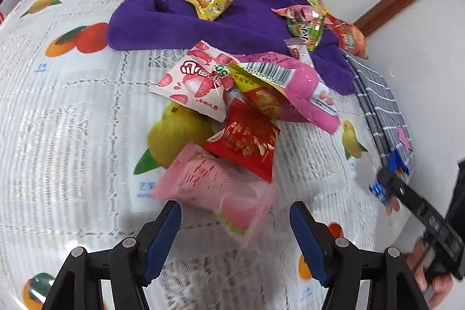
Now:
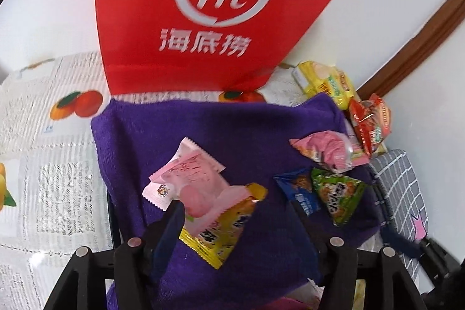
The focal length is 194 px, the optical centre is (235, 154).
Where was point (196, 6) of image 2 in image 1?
out of view
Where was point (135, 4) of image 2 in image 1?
out of view
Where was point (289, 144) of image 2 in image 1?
[271, 10]
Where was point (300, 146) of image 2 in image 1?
[279, 11]
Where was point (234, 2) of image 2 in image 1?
out of view
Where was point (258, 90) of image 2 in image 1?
out of view
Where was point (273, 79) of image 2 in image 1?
out of view
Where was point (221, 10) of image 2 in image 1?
out of view
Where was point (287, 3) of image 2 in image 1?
out of view
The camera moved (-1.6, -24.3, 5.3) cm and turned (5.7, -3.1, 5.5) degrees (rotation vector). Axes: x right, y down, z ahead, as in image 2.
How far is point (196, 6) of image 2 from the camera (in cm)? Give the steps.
Match in image 1: out of view, so can't triangulate
Depth ≈ 13.2 cm
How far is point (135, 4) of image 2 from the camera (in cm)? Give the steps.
Match in image 1: out of view, so can't triangulate
Depth ≈ 11.1 cm
